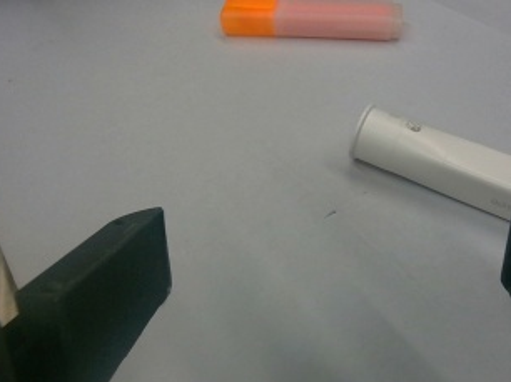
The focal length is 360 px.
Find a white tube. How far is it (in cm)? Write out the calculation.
Pixel: (460, 164)
Edge pixels: (453, 200), (473, 141)
Size in the image = √((473 - 453)² + (200 - 141)²) = 62 px
True size ≈ 2.5 cm
Distance = focal length × true size / size in the image = 360 × 2.5 / 62 = 14.5 cm
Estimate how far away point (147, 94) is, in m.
0.212
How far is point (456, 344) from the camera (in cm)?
12.8
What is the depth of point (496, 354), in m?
0.126
